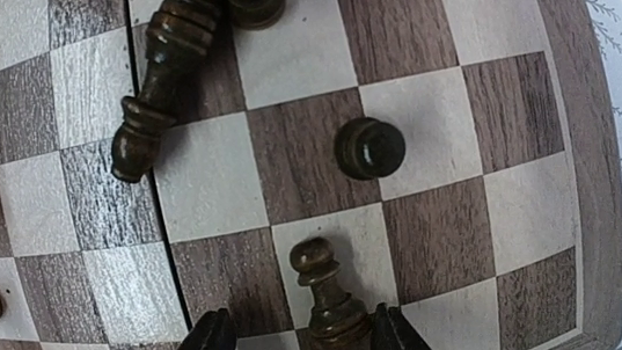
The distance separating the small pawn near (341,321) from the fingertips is 1.2 cm.
